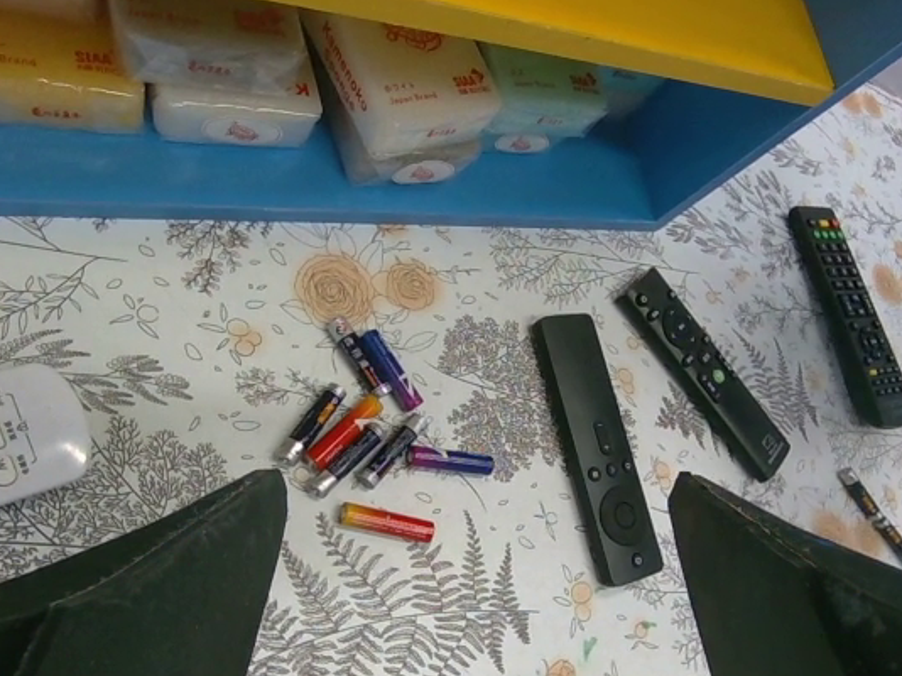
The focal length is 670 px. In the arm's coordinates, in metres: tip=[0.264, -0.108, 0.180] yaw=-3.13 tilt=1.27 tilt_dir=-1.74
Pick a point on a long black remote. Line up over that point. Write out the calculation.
Long black remote: at (624, 548)
Where the gripper would land: (295, 564)
Error right in the image ~ 0.166 m
Error up in the image ~ 0.017 m
Image right, in the arm's axes = (cos(yaw), sin(yaw)) = (cos(-3.13), sin(-3.13)) = (-1.000, -0.012)
Image up, in the arm's axes = (-sin(yaw), cos(yaw)) = (0.012, -1.000)
Move = error right * image right + error up * image up = 0.166 * (-1.000, -0.012) + 0.017 * (0.012, -1.000) = (-0.166, -0.019) m
Goal = tip + move = (0.264, -0.108) + (-0.166, -0.019) = (0.098, -0.127) m
Length of the move = sqrt((-0.166)**2 + (-0.019)**2) = 0.167 m
Lined up before moving (within 0.02 m)? 0.167 >= 0.02, so no
